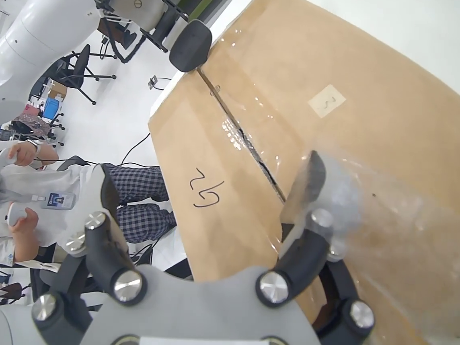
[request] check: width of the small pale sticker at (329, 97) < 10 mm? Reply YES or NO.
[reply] NO
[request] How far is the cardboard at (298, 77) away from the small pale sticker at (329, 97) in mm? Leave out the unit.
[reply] 32
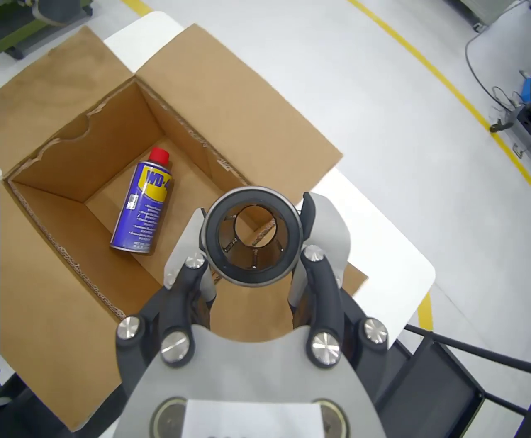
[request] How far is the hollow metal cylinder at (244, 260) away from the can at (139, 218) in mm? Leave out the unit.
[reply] 299
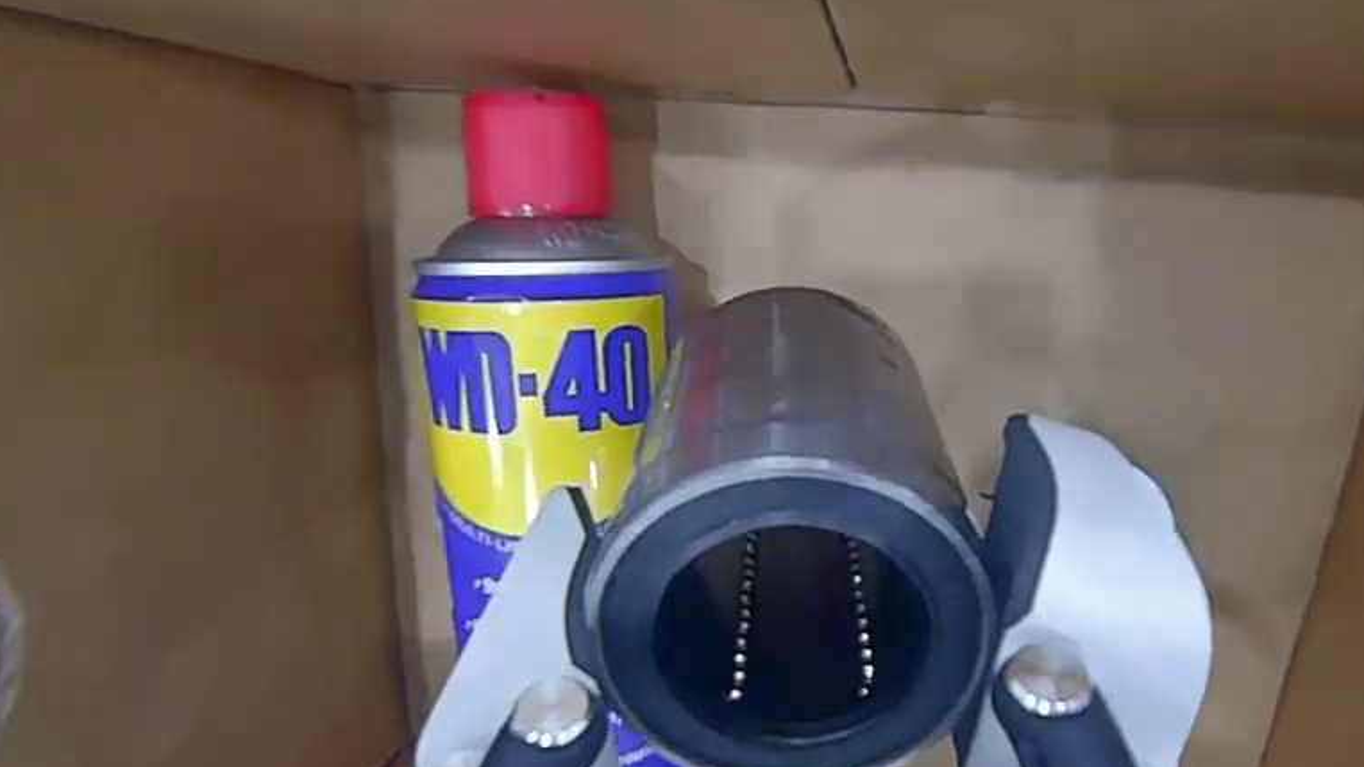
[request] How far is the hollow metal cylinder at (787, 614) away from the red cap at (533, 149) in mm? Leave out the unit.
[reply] 143
